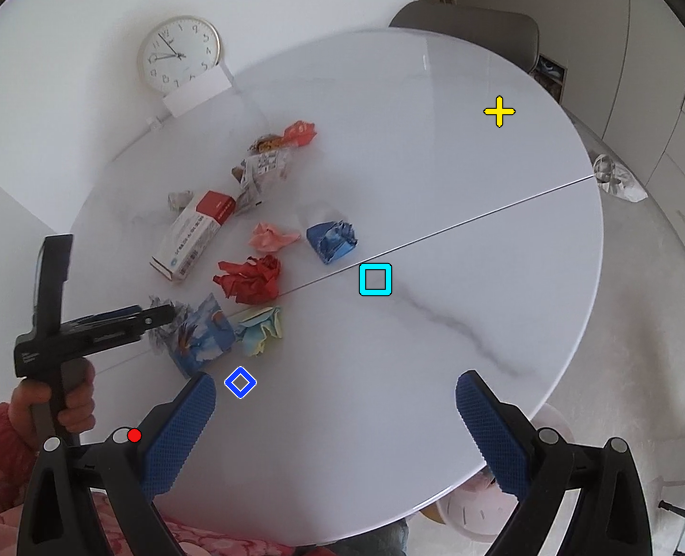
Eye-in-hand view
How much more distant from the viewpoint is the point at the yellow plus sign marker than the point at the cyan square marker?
about 7.4 centimeters
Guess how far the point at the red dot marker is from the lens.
about 6.0 centimeters
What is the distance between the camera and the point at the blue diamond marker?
about 26.2 centimeters
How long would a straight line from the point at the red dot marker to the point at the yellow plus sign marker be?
about 51.8 centimeters
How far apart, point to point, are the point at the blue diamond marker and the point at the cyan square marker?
about 16.6 centimeters
